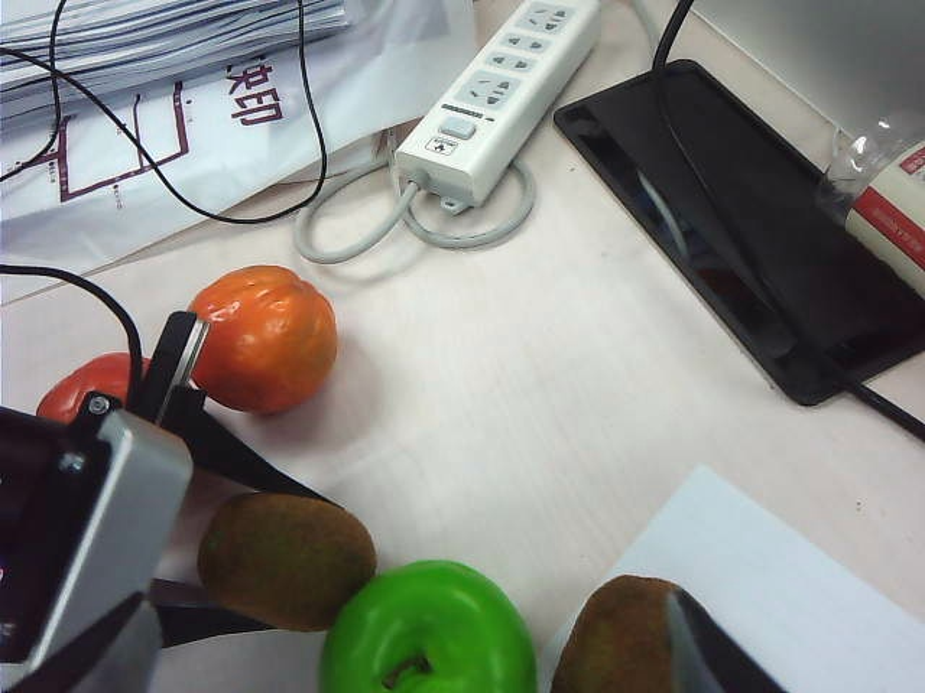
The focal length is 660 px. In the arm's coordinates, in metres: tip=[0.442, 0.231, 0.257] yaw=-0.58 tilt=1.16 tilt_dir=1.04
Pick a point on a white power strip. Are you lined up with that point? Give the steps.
White power strip: pixel (499, 88)
Spot straight below the gripper: below the image
Offset right in the image: about 0.001 m
Offset up in the image: about 0.359 m
Image right, in the arm's axes = (cos(yaw), sin(yaw)) = (cos(-0.58), sin(-0.58)) = (0.836, -0.548)
Image up, in the arm's axes = (-sin(yaw), cos(yaw)) = (0.548, 0.836)
Move = offset right * image right + offset up * image up = 0.001 * (0.836, -0.548) + 0.359 * (0.548, 0.836) = (0.198, 0.300) m
Goal = tip + move = (0.442, 0.231) + (0.198, 0.300) = (0.640, 0.531) m
Length of the move = sqrt(0.198^2 + 0.300^2) = 0.359 m
Lined up (within 0.02 m)? 0.359 >= 0.02, so no
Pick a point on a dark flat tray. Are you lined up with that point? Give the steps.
Dark flat tray: pixel (752, 231)
Spot straight below the gripper: below the image
Offset right in the image: about 0.145 m
Offset up in the image: about 0.250 m
Image right, in the arm's axes = (cos(yaw), sin(yaw)) = (cos(-0.58), sin(-0.58)) = (0.836, -0.548)
Image up, in the arm's axes = (-sin(yaw), cos(yaw)) = (0.548, 0.836)
Move = offset right * image right + offset up * image up = 0.145 * (0.836, -0.548) + 0.250 * (0.548, 0.836) = (0.258, 0.130) m
Goal = tip + move = (0.442, 0.231) + (0.258, 0.130) = (0.700, 0.361) m
Length of the move = sqrt(0.258^2 + 0.130^2) = 0.289 m
Lined up (within 0.02 m)? 0.289 >= 0.02, so no
